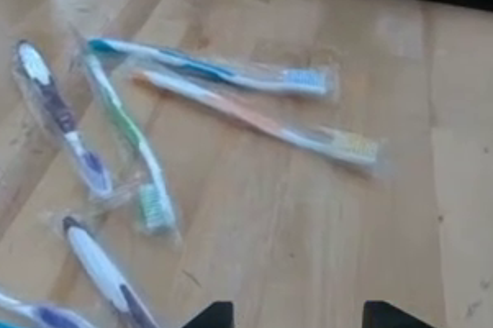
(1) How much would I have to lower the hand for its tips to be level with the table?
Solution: 5.1 inches
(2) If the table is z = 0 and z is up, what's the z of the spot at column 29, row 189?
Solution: 0.0 inches
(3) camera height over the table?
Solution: 8.7 inches
